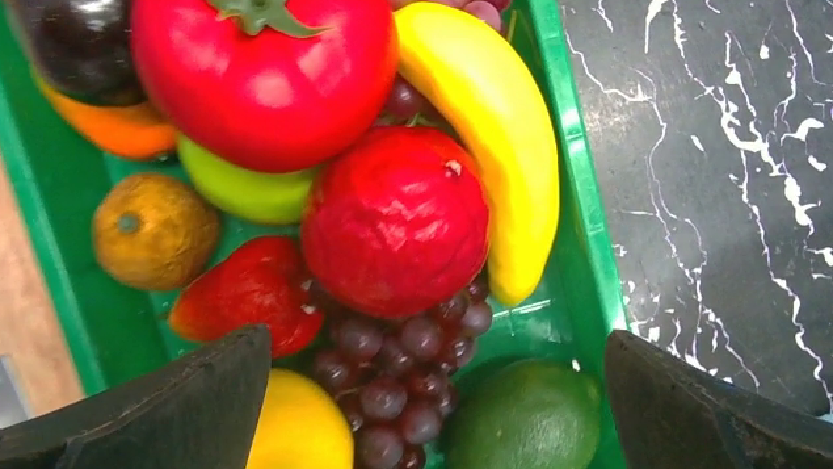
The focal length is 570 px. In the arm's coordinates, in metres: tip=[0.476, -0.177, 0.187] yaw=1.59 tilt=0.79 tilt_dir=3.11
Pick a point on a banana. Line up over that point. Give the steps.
Banana: pixel (462, 63)
Going straight down, the gripper lands at: (427, 305)
Error right in the picture ≈ 0.014 m
Error up in the picture ≈ 0.090 m
Picture right, in the arm's axes = (cos(yaw), sin(yaw)) = (cos(1.59), sin(1.59)) = (-0.019, 1.000)
Picture up, in the arm's axes = (-sin(yaw), cos(yaw)) = (-1.000, -0.019)
Move = error right × picture right + error up × picture up = 0.014 × (-0.019, 1.000) + 0.090 × (-1.000, -0.019) = (-0.090, 0.012) m
New position = tip + move = (0.476, -0.177) + (-0.090, 0.012) = (0.386, -0.165) m
Length of the move = √((-0.090)² + 0.012²) = 0.091 m
Lined up already (within 0.02 m)? 0.091 ≥ 0.02, so no
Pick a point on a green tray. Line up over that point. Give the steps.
Green tray: pixel (122, 342)
Going straight down, the gripper lands at: (427, 305)
Error right in the picture ≈ -0.144 m
Error up in the picture ≈ -0.025 m
Picture right, in the arm's axes = (cos(yaw), sin(yaw)) = (cos(1.59), sin(1.59)) = (-0.019, 1.000)
Picture up, in the arm's axes = (-sin(yaw), cos(yaw)) = (-1.000, -0.019)
Move = error right × picture right + error up × picture up = -0.144 × (-0.019, 1.000) + (-0.025) × (-1.000, -0.019) = (0.028, -0.144) m
New position = tip + move = (0.476, -0.177) + (0.028, -0.144) = (0.504, -0.321) m
Length of the move = √(0.028² + (-0.144)²) = 0.147 m
Lined up already (within 0.02 m)? 0.147 ≥ 0.02, so no
